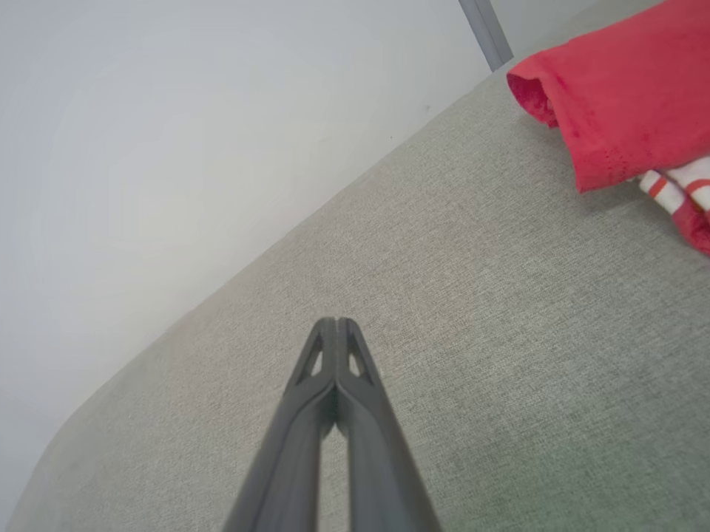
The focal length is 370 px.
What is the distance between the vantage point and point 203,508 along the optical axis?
220mm

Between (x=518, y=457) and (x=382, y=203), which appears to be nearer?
(x=518, y=457)

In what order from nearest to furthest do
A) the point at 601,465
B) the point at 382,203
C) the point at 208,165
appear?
the point at 601,465 < the point at 382,203 < the point at 208,165

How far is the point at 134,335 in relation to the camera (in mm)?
599

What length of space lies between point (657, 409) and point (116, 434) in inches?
17.47

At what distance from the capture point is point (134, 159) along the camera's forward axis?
51.4 cm

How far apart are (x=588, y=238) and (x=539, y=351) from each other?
2.46 inches

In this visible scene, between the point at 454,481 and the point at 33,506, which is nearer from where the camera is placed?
the point at 454,481

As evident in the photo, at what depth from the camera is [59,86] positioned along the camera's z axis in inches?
17.39

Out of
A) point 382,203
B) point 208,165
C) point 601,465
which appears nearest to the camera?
point 601,465

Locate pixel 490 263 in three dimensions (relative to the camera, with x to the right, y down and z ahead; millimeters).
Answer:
(74, -1, 203)

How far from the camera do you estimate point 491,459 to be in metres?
0.148

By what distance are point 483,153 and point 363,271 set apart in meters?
0.125

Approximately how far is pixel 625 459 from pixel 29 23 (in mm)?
652

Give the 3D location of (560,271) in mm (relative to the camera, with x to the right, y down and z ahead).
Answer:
(97, 3, 177)

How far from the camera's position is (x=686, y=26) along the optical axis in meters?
0.165

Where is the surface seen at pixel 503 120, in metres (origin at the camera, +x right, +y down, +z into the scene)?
(0.116, -0.114, 0.291)

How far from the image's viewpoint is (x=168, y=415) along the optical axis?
1.024 feet

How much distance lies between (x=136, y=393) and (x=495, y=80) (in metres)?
0.505

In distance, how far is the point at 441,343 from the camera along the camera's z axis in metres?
0.190

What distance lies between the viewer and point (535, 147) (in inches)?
9.57

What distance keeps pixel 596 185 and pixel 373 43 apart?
437 mm

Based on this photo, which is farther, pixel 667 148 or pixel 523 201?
pixel 523 201
